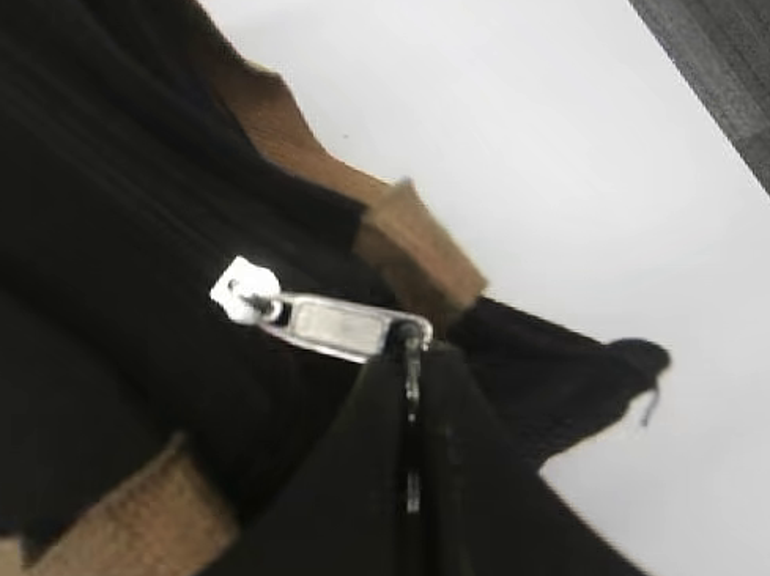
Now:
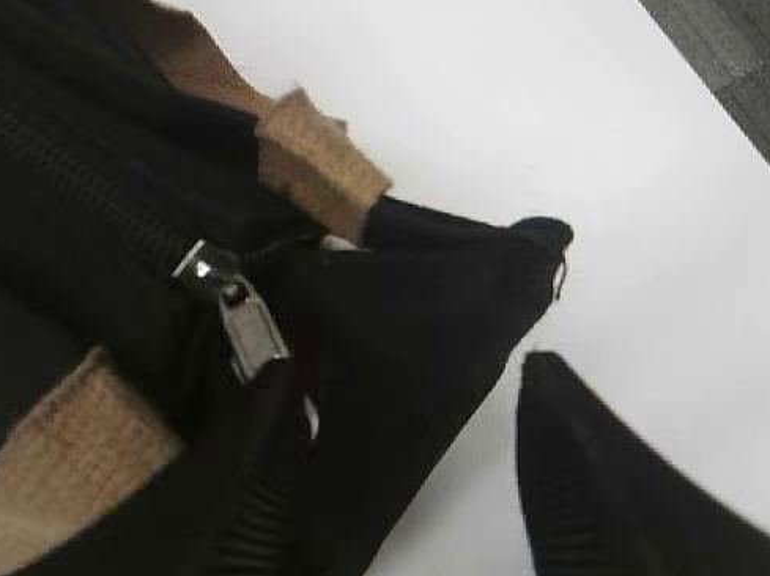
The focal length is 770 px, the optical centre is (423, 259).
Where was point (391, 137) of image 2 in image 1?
[443, 192]
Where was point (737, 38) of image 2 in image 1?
[746, 99]
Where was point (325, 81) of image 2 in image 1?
[381, 133]
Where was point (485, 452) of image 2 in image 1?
hidden
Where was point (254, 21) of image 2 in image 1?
[316, 71]
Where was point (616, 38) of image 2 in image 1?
[662, 107]
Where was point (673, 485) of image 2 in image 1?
on the gripper
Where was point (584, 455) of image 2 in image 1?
on the gripper
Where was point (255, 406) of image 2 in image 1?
on the gripper
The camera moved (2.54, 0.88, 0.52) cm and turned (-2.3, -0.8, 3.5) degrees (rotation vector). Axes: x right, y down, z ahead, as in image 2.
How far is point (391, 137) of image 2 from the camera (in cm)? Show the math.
Same point in image 1: (443, 192)
Lens distortion: small
With the camera's turn undone = (443, 192) rotated by (2.3, 0.8, -3.5) degrees = (449, 159)
Parallax in x = 449 − 391 = 58 px
Pixels from centre = 449 − 423 = 26 px
Depth = (focal length × move right − pixels from centre × move ahead) / parallax = (770 × 2.54 − 26 × 0.52) / 58 = (1955.8 − 13.52) / 58 = 1942.28 / 58 = 33.5 cm
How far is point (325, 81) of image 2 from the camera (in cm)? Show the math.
Same point in image 1: (381, 133)
Lens distortion: small
With the camera's turn undone = (381, 133) rotated by (2.3, 0.8, -3.5) degrees = (383, 104)
Parallax in x = 383 − 325 = 58 px
Pixels from centre = 383 − 423 = -40 px
Depth = (focal length × move right − pixels from centre × move ahead) / parallax = (770 × 2.54 − (-40) × 0.52) / 58 = (1955.8 − (-20.8)) / 58 = 1976.6 / 58 = 34.1 cm
